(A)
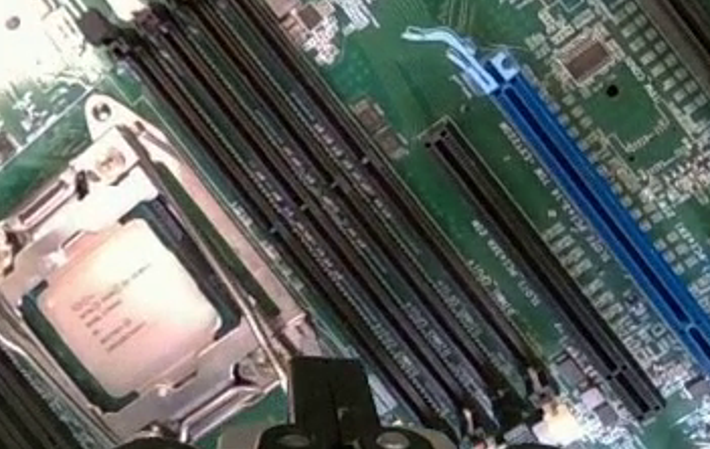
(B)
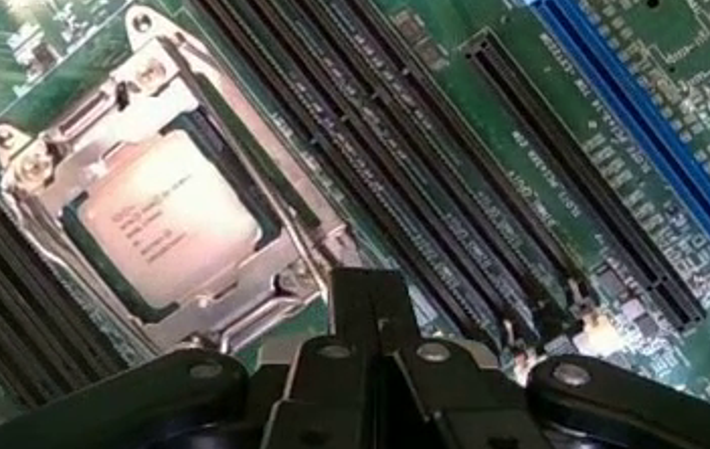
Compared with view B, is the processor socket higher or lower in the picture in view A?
lower
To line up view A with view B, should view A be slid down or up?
up
